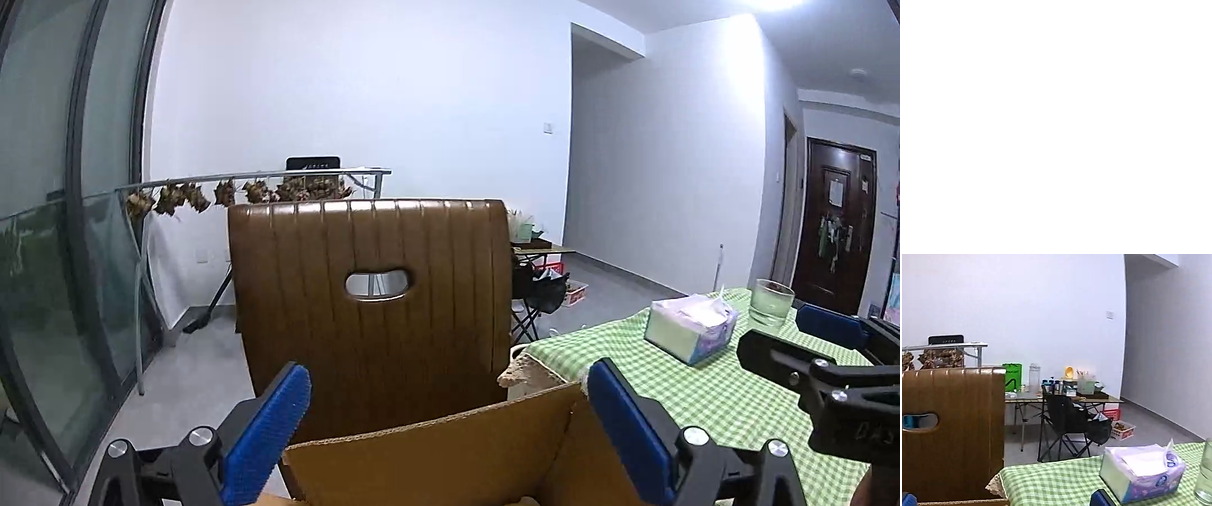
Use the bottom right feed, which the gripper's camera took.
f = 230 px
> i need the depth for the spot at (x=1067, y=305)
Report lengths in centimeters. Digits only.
252.0
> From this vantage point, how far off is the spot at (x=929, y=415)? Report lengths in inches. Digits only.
18.3
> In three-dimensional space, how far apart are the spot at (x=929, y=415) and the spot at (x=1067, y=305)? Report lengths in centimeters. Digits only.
228.9
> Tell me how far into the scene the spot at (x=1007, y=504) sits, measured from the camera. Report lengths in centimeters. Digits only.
30.6
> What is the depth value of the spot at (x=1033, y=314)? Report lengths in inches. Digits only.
94.5
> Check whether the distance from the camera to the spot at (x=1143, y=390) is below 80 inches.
No
